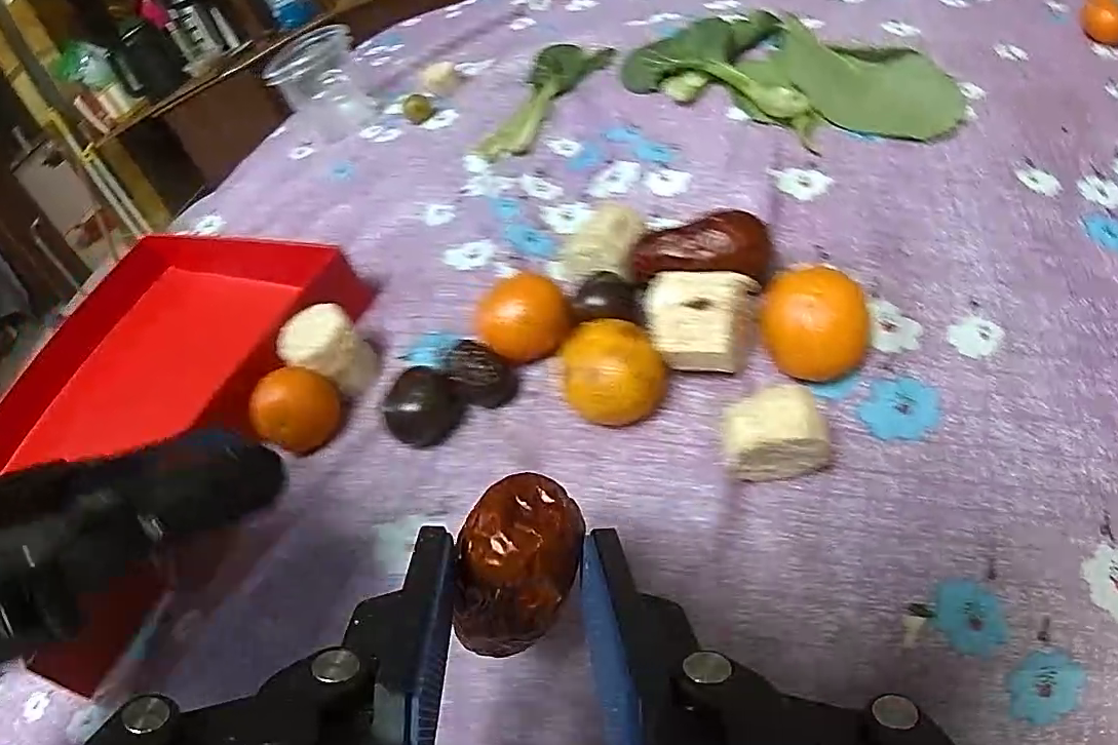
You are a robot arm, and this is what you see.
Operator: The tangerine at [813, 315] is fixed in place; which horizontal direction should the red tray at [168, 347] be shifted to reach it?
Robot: right
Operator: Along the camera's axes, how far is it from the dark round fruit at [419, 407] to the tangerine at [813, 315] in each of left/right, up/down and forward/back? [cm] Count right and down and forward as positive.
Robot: [+11.8, -2.8, -4.6]
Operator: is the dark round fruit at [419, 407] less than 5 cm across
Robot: yes
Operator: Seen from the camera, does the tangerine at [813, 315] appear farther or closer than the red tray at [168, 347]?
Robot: closer
